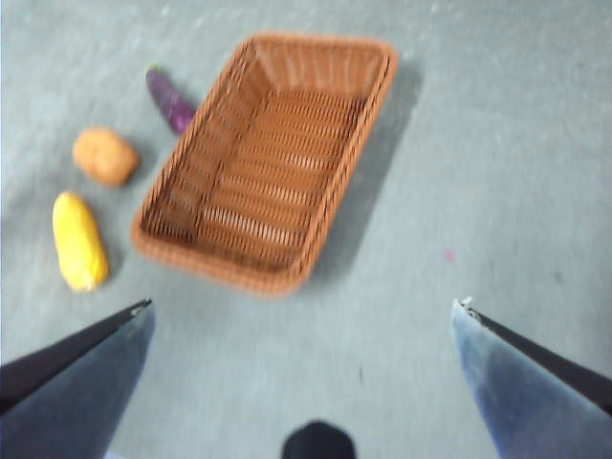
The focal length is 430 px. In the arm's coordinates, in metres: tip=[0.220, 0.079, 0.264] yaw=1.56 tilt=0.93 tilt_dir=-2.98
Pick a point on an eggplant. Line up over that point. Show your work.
Eggplant: pixel (177, 110)
Where the gripper would land: (380, 421)
Offset right in the picture: about -0.208 m
Offset up in the picture: about 0.327 m
Picture right, in the arm's axes = (cos(yaw), sin(yaw)) = (cos(1.56), sin(1.56)) = (0.011, 1.000)
Picture up, in the arm's axes = (-sin(yaw), cos(yaw)) = (-1.000, 0.011)
Move = offset right * picture right + offset up * picture up = -0.208 * (0.011, 1.000) + 0.327 * (-1.000, 0.011) = (-0.329, -0.204) m
New position = tip + move = (0.220, 0.079) + (-0.329, -0.204) = (-0.109, -0.125) m
Distance to move = sqrt((-0.329)^2 + (-0.204)^2) = 0.387 m
Already lined up (within 0.02 m)? 0.387 >= 0.02, so no
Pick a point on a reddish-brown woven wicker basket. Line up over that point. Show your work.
Reddish-brown woven wicker basket: pixel (239, 207)
Where the gripper would land: (380, 421)
Offset right in the picture: about -0.134 m
Offset up in the picture: about 0.210 m
Picture right, in the arm's axes = (cos(yaw), sin(yaw)) = (cos(1.56), sin(1.56)) = (0.011, 1.000)
Picture up, in the arm's axes = (-sin(yaw), cos(yaw)) = (-1.000, 0.011)
Move = offset right * picture right + offset up * picture up = -0.134 * (0.011, 1.000) + 0.210 * (-1.000, 0.011) = (-0.211, -0.132) m
New position = tip + move = (0.220, 0.079) + (-0.211, -0.132) = (0.009, -0.053) m
Distance to move = sqrt((-0.211)^2 + (-0.132)^2) = 0.249 m
Already lined up (within 0.02 m)? 0.249 >= 0.02, so no
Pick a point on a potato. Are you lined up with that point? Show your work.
Potato: pixel (102, 155)
Where the gripper would land: (380, 421)
Offset right in the picture: about -0.288 m
Offset up in the picture: about 0.273 m
Picture right, in the arm's axes = (cos(yaw), sin(yaw)) = (cos(1.56), sin(1.56)) = (0.011, 1.000)
Picture up, in the arm's axes = (-sin(yaw), cos(yaw)) = (-1.000, 0.011)
Move = offset right * picture right + offset up * picture up = -0.288 * (0.011, 1.000) + 0.273 * (-1.000, 0.011) = (-0.276, -0.285) m
New position = tip + move = (0.220, 0.079) + (-0.276, -0.285) = (-0.056, -0.206) m
Distance to move = sqrt((-0.276)^2 + (-0.285)^2) = 0.397 m
Lined up (within 0.02 m)? 0.397 >= 0.02, so no
